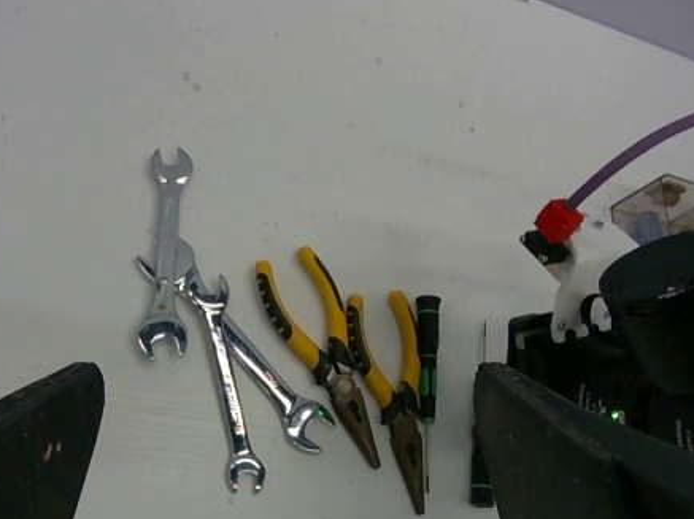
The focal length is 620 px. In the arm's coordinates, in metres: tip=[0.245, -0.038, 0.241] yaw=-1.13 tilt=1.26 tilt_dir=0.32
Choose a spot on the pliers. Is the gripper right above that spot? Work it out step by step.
Pliers: at (332, 365)
Where the gripper would land: (149, 472)
Gap right in the image ≈ 0.118 m
Gap up in the image ≈ 0.075 m
Image right, in the arm's axes = (cos(yaw), sin(yaw)) = (cos(-1.13), sin(-1.13)) = (0.427, -0.904)
Image up, in the arm's axes = (-sin(yaw), cos(yaw)) = (0.904, 0.427)
Move = gap right × image right + gap up × image up = 0.118 × (0.427, -0.904) + 0.075 × (0.904, 0.427) = (0.118, -0.075) m
Target = tip + move = (0.245, -0.038) + (0.118, -0.075) = (0.363, -0.113) m
Distance to move = √(0.118² + (-0.075)²) = 0.140 m
Lined up (within 0.02 m)? 0.140 ≥ 0.02, so no
